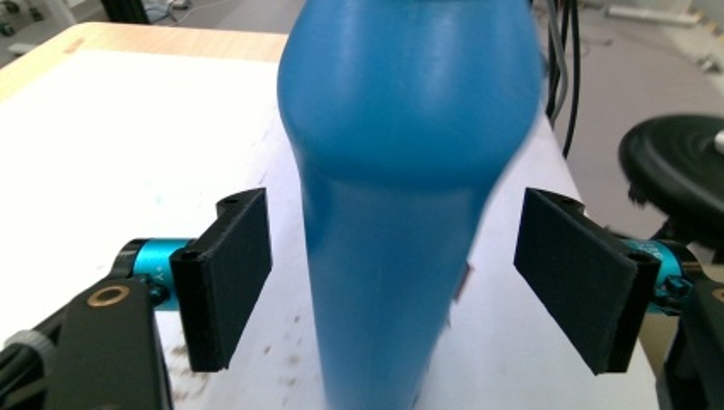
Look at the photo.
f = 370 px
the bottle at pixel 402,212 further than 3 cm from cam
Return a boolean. True
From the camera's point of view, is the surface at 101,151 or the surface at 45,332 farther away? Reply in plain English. Depth comparison of the surface at 45,332 and the surface at 101,151: the farther is the surface at 101,151.
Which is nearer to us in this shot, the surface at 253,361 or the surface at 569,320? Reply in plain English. Looking at the surface at 253,361 and the surface at 569,320, the camera sits closer to the surface at 569,320.
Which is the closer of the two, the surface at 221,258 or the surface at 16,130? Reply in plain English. Of the two, the surface at 221,258 and the surface at 16,130, the one nearest the camera is the surface at 221,258.
